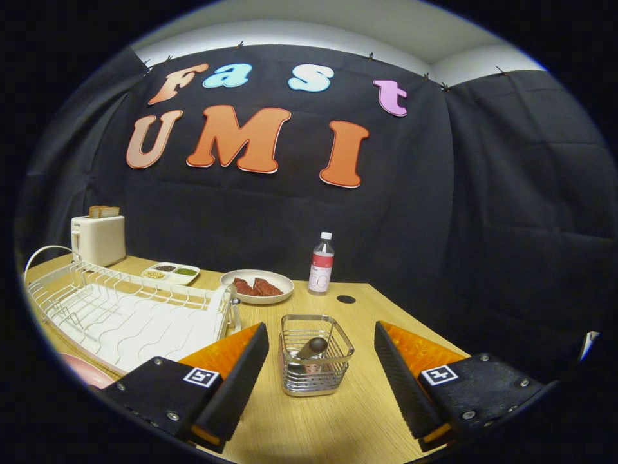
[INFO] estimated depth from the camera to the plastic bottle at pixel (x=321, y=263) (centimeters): 57
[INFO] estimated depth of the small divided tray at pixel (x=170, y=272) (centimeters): 50
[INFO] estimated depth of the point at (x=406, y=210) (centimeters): 76
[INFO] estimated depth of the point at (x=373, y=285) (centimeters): 77
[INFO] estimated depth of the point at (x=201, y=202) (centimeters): 67
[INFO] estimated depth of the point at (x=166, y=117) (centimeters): 60
